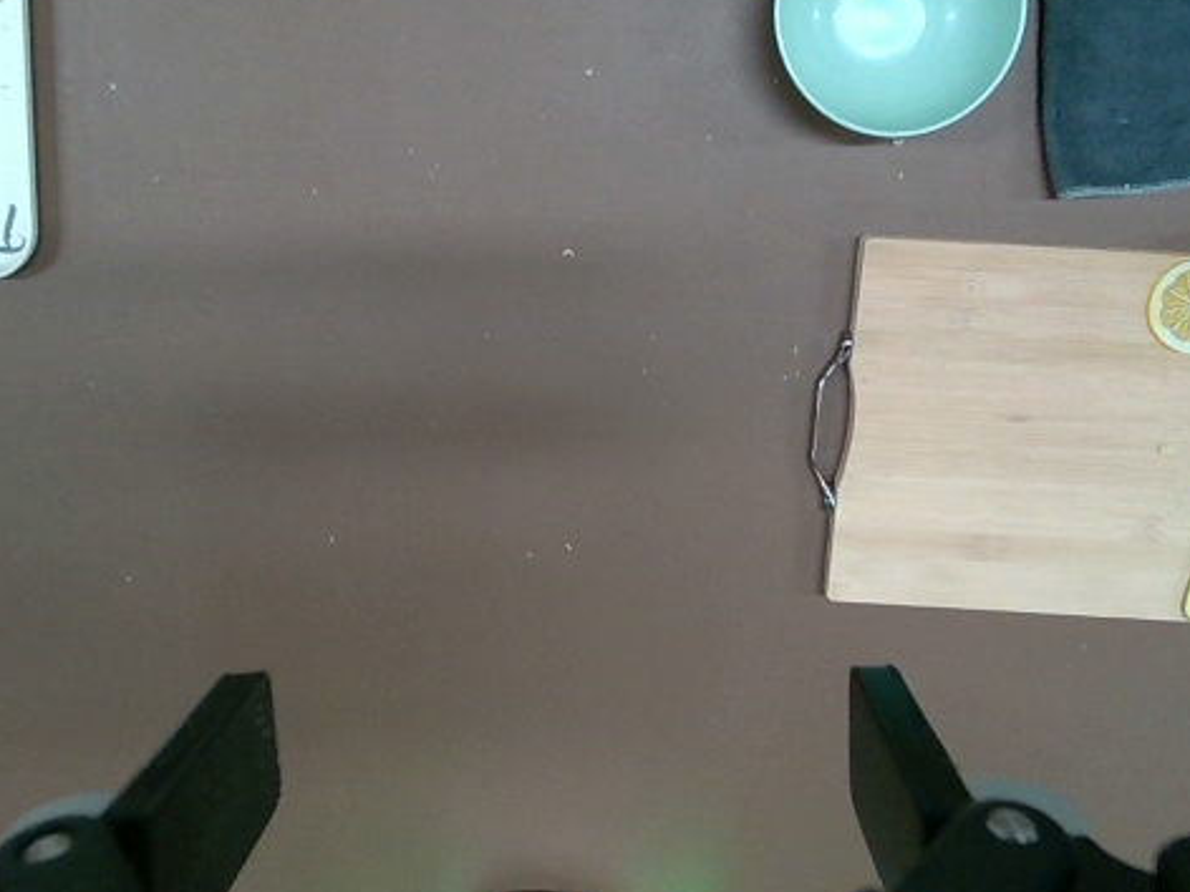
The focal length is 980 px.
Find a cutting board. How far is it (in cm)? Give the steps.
Location: (1034, 462)
Endpoints: (1100, 616), (1121, 254)
Apparent span = √((1121 − 1100)² + (616 − 254)²) = 363 px
Actual span ≈ 23.6 cm
Depth = focal length × actual span / apparent span = 980 × 23.6 / 363 = 63.7 cm
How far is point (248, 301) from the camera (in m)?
0.609
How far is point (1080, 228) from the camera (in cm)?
58.8
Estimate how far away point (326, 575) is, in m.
0.646
